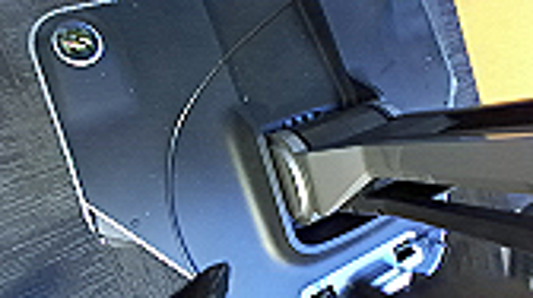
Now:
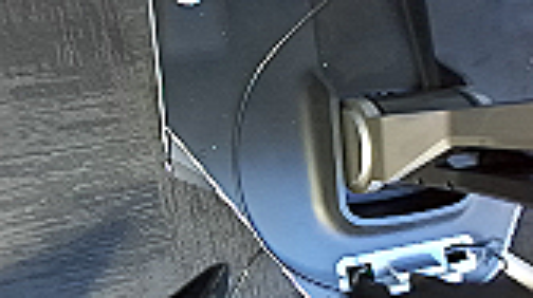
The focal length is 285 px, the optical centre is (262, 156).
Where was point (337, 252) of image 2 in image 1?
[298, 282]
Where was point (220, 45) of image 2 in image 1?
[130, 103]
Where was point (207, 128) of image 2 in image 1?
[135, 193]
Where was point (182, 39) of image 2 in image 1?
[85, 104]
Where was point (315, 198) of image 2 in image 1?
[264, 237]
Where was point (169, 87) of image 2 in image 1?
[81, 159]
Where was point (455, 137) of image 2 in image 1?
[373, 171]
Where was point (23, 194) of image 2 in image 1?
out of view
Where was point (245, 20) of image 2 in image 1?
[153, 71]
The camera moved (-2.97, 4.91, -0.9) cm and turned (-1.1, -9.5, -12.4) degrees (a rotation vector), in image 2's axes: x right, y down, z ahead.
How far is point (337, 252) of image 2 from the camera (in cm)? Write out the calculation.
Same point in image 1: (298, 282)
Lens distortion: small
With the camera's turn undone = (298, 282) rotated by (1.1, 9.5, 12.4) degrees = (318, 289)
Disparity in y = 289 - 252 = 37 px
Pixels from centre = 289 - 156 = 133 px
Depth = (focal length * move down - pixels from centre * move ahead) / disparity = (285 * 4.91 - 133 * (-0.9)) / 37 = (1399.35 - (-119.7)) / 37 = 1519.05 / 37 = 41.1 cm
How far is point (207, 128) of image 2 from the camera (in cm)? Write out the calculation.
Same point in image 1: (135, 193)
Lens distortion: small
With the camera's turn undone = (135, 193) rotated by (1.1, 9.5, 12.4) degrees = (184, 164)
Disparity in y = 164 - 128 = 36 px
Pixels from centre = 164 - 156 = 8 px
Depth = (focal length * move down - pixels from centre * move ahead) / disparity = (285 * 4.91 - 8 * (-0.9)) / 36 = (1399.35 - (-7.2)) / 36 = 1406.55 / 36 = 39.1 cm
